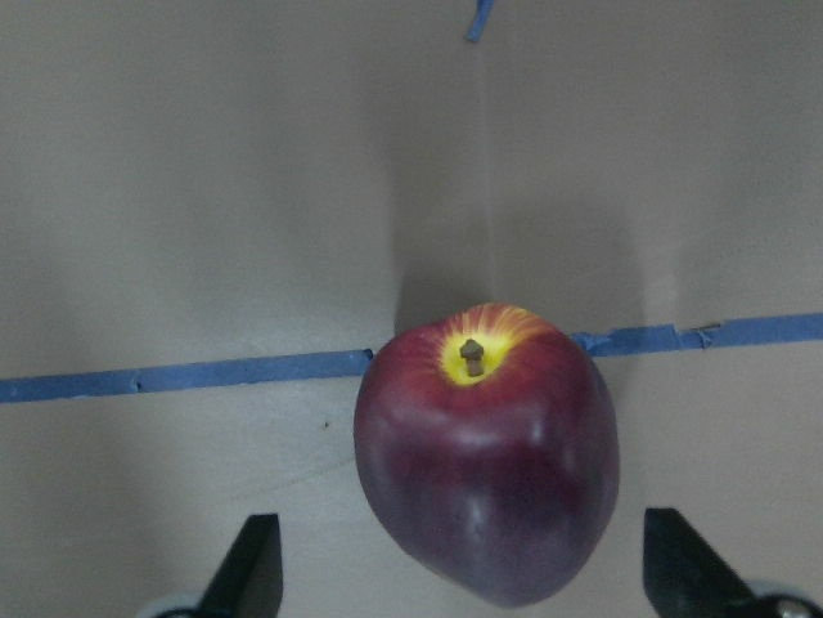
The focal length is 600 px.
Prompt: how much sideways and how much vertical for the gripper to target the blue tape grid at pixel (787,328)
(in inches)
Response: right 4.4 inches / up 1.8 inches

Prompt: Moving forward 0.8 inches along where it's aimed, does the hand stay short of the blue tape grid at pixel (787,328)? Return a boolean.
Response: true

